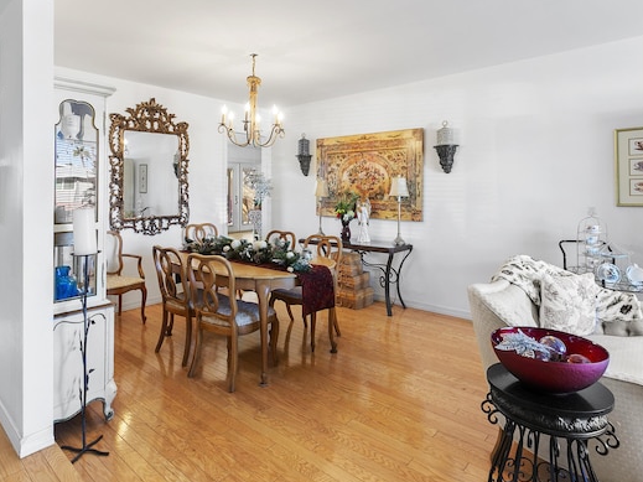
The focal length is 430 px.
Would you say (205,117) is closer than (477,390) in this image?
No

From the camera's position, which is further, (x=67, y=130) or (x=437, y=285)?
(x=437, y=285)

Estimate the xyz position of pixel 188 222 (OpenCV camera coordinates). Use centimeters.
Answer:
(-165, -23, 522)

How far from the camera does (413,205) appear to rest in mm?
4973

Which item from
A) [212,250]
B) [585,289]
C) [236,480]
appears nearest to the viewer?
[236,480]

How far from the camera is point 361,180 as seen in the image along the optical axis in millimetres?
5360

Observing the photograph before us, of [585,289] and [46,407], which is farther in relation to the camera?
[585,289]

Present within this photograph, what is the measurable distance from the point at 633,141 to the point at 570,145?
453mm

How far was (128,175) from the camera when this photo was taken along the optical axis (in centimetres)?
462

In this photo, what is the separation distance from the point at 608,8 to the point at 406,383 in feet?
9.56

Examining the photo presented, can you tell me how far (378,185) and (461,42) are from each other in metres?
1.93

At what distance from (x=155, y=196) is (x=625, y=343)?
445 cm

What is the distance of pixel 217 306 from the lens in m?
2.90

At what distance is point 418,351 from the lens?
12.0ft

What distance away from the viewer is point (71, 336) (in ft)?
7.21

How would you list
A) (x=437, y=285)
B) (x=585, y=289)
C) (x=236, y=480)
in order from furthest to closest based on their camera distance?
(x=437, y=285) > (x=585, y=289) > (x=236, y=480)

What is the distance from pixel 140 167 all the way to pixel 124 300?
4.95 feet

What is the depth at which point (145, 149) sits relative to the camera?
473cm

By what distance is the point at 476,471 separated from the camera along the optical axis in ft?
6.77

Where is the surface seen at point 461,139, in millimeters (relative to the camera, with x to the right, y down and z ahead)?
(1461, -1067, 4591)

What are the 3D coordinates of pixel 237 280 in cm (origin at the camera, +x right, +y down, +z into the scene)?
(-58, 27, 289)

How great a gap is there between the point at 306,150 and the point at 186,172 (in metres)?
1.64

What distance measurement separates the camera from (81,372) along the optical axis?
2255 millimetres
